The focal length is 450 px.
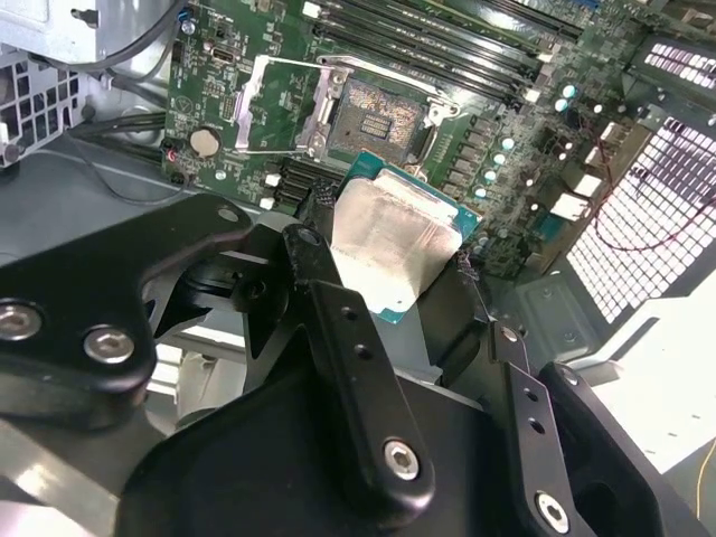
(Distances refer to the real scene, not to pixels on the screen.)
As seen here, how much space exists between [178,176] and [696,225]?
0.334m

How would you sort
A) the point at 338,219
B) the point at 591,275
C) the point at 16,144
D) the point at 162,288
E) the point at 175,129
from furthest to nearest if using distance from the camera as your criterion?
1. the point at 175,129
2. the point at 591,275
3. the point at 16,144
4. the point at 338,219
5. the point at 162,288

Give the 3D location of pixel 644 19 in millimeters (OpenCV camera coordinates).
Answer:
(163, -139, 247)

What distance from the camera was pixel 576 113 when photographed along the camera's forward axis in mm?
302

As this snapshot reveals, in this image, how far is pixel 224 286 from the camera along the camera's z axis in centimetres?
10.3

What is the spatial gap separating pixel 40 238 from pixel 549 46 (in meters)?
0.330

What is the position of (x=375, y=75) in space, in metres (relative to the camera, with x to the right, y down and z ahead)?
(0.013, -0.126, 0.292)

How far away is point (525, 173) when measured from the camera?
331 millimetres

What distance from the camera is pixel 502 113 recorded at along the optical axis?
30.6 cm

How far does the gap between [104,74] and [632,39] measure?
0.353m

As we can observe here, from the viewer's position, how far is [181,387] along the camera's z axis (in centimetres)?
44.5

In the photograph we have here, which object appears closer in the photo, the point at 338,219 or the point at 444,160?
the point at 338,219

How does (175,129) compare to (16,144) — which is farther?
(175,129)

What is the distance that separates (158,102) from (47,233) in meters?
0.124

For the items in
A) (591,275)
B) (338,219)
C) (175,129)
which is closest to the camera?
(338,219)

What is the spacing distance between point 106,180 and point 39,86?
7.0 centimetres

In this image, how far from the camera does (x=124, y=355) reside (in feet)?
0.197

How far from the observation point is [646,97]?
0.284 metres

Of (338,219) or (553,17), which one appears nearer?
(338,219)

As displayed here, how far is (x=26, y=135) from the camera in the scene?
0.267 m

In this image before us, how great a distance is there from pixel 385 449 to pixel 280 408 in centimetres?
1.8

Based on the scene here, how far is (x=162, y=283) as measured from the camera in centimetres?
8.3

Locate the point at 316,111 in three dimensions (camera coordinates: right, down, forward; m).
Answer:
(-0.027, -0.106, 0.302)
